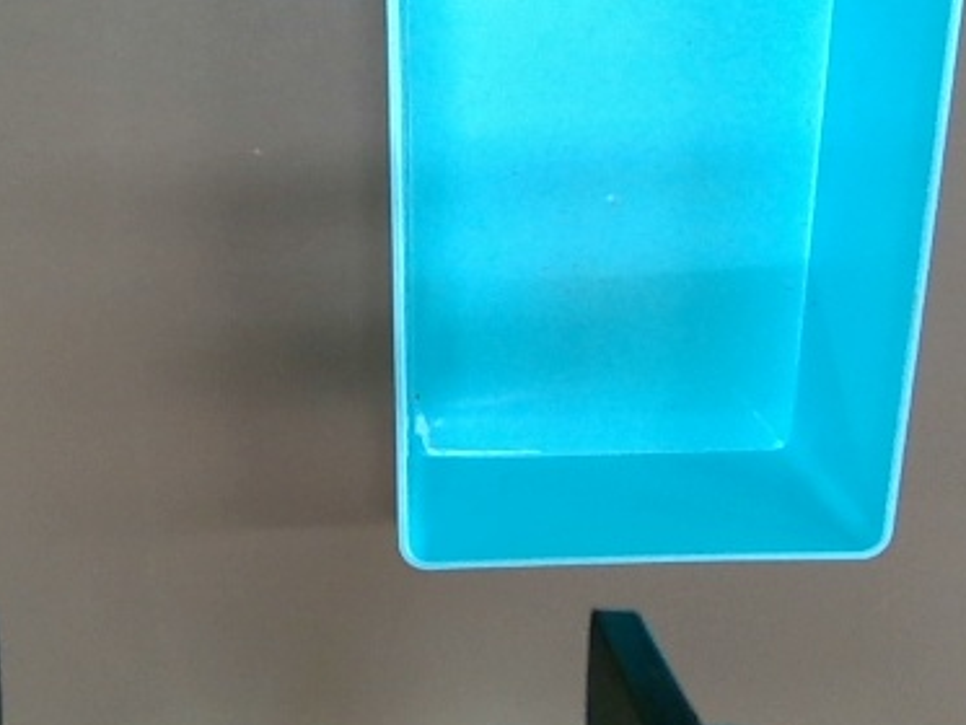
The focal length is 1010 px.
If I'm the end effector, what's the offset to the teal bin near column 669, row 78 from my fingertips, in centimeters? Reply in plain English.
17.2 centimetres right, 11.8 centimetres up and 37.5 centimetres forward from the fingertips.

